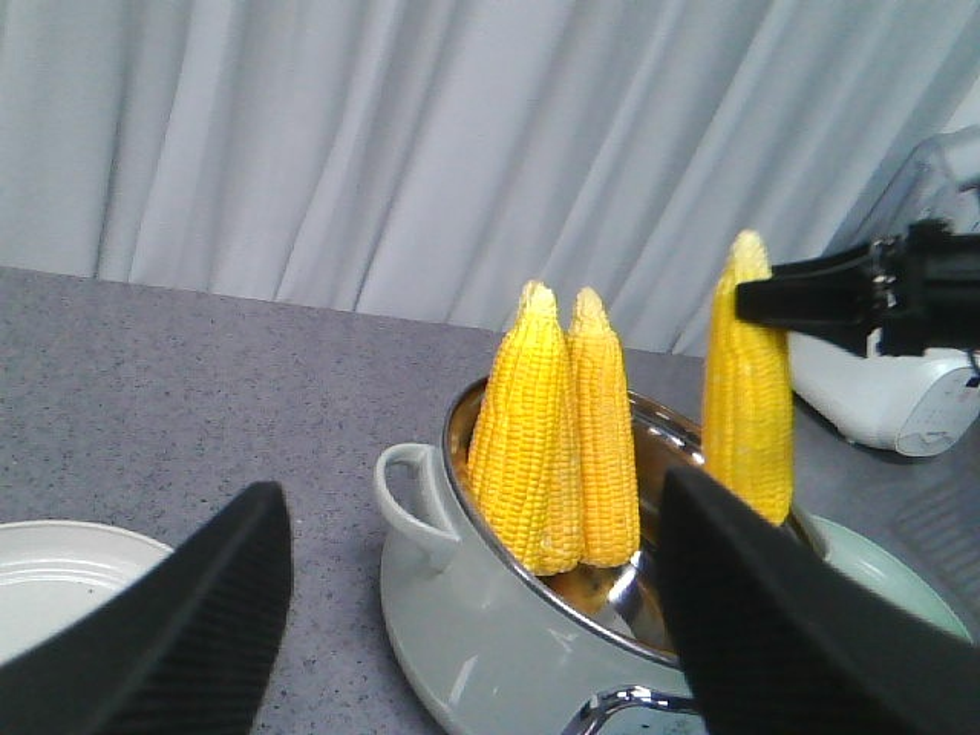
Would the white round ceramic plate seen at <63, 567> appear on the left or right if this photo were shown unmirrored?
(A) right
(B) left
B
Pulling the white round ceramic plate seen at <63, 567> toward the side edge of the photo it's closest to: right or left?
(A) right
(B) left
B
